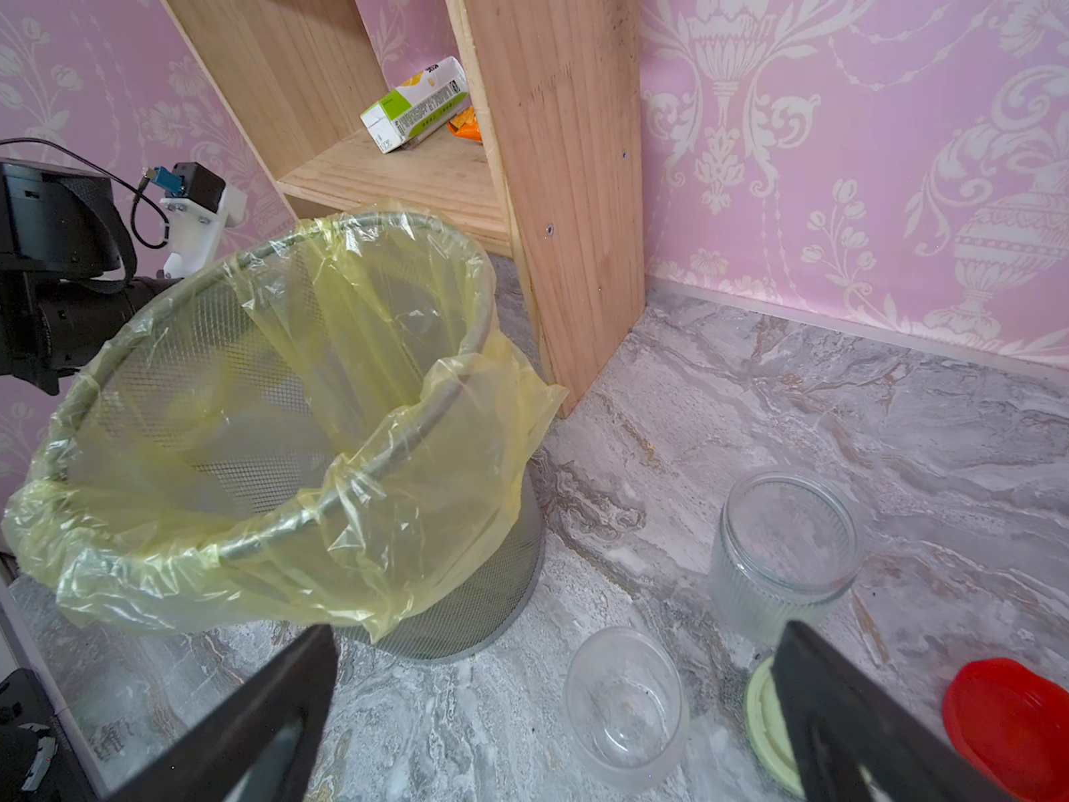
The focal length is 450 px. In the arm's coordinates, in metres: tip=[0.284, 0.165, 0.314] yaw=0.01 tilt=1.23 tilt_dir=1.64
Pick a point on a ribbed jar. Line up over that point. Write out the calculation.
Ribbed jar: pixel (784, 549)
Where the gripper would land: (621, 791)
Offset right in the image ~ 0.112 m
Offset up in the image ~ 0.093 m
Image right, in the arm's axes = (cos(yaw), sin(yaw)) = (cos(0.01), sin(0.01)) = (1.000, 0.010)
Image up, in the arm's axes = (-sin(yaw), cos(yaw)) = (-0.010, 1.000)
Move = offset right * image right + offset up * image up = 0.112 * (1.000, 0.010) + 0.093 * (-0.010, 1.000) = (0.111, 0.094) m
New position = tip + move = (0.284, 0.165) + (0.111, 0.094) = (0.395, 0.259) m
Distance to move = sqrt(0.111**2 + 0.094**2) = 0.145 m
Already lined up (within 0.02 m)? 0.145 >= 0.02, so no
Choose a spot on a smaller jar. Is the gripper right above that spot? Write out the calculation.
Smaller jar: pixel (627, 700)
Where the gripper would land: (621, 791)
Offset right in the image ~ 0.009 m
Offset up in the image ~ 0.050 m
Image right, in the arm's axes = (cos(yaw), sin(yaw)) = (cos(0.01), sin(0.01)) = (1.000, 0.010)
Image up, in the arm's axes = (-sin(yaw), cos(yaw)) = (-0.010, 1.000)
Move = offset right * image right + offset up * image up = 0.009 * (1.000, 0.010) + 0.050 * (-0.010, 1.000) = (0.008, 0.050) m
New position = tip + move = (0.284, 0.165) + (0.008, 0.050) = (0.292, 0.215) m
Distance to move = sqrt(0.008**2 + 0.050**2) = 0.051 m
Lined up (within 0.02 m)? 0.051 >= 0.02, so no
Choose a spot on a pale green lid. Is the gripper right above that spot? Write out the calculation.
Pale green lid: pixel (764, 723)
Where the gripper would land: (621, 791)
Offset right in the image ~ 0.102 m
Offset up in the image ~ 0.033 m
Image right, in the arm's axes = (cos(yaw), sin(yaw)) = (cos(0.01), sin(0.01)) = (1.000, 0.010)
Image up, in the arm's axes = (-sin(yaw), cos(yaw)) = (-0.010, 1.000)
Move = offset right * image right + offset up * image up = 0.102 * (1.000, 0.010) + 0.033 * (-0.010, 1.000) = (0.102, 0.034) m
New position = tip + move = (0.284, 0.165) + (0.102, 0.034) = (0.386, 0.199) m
Distance to move = sqrt(0.102**2 + 0.034**2) = 0.108 m
Lined up (within 0.02 m)? 0.108 >= 0.02, so no
